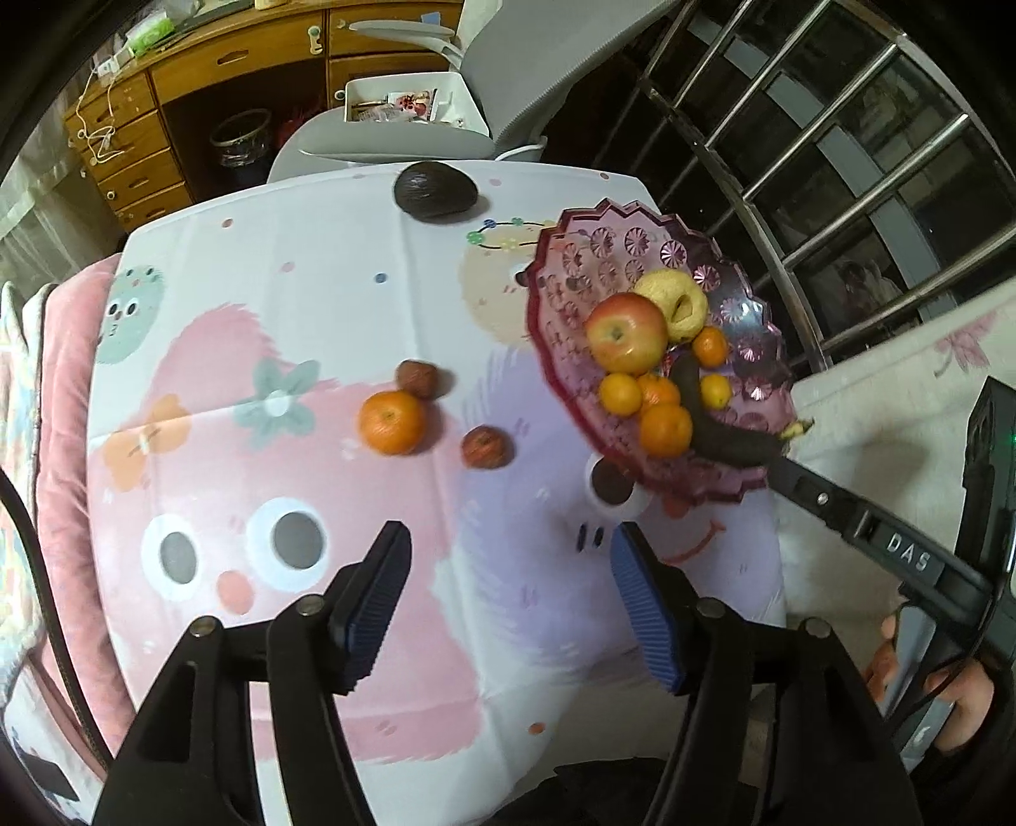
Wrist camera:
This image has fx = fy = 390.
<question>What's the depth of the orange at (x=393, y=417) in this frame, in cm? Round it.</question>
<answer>Roughly 25 cm.</answer>
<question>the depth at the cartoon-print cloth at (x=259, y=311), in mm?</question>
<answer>The camera is 275 mm from the cartoon-print cloth at (x=259, y=311).</answer>
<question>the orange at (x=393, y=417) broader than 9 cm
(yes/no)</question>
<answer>No</answer>
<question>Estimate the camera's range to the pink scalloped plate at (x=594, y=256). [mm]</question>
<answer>Approximately 319 mm.</answer>
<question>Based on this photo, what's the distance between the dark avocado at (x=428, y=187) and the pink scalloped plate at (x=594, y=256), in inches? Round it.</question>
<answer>The distance is about 6 in.</answer>
